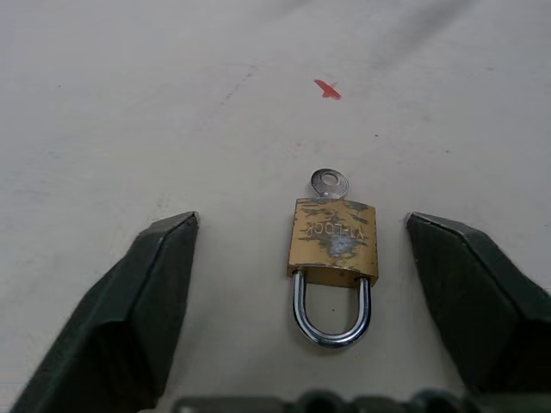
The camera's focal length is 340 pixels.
Prompt: Width across the padlock at (333,240), please. Round it.
Response: 1in

Prompt: What depth does the camera see the padlock at (333,240) at?
[A] 4in
[B] 1in
[C] 2in
[D] 6in
Response: A

